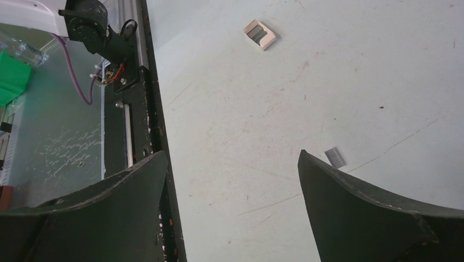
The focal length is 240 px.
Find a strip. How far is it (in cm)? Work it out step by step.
Location: (335, 157)
Edges: (330, 149), (340, 167)
Span in pixels = sqrt((340 - 330)^2 + (167 - 149)^2) = 21 px
Physical span ≈ 2.5 cm
Depth = focal length * physical span / span in pixels = 240 * 2.5 / 21 = 28.6 cm
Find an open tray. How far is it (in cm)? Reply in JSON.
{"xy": [259, 34], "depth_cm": 41.5}
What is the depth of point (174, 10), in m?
0.564
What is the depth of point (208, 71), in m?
0.443
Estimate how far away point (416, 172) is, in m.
0.255
